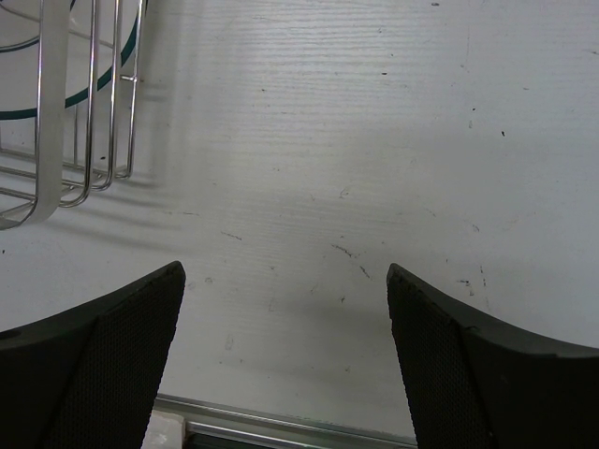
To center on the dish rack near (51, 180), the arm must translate left.
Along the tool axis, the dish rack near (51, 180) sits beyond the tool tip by 4cm.
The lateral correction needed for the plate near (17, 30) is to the left.
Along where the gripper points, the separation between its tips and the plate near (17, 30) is 19cm.
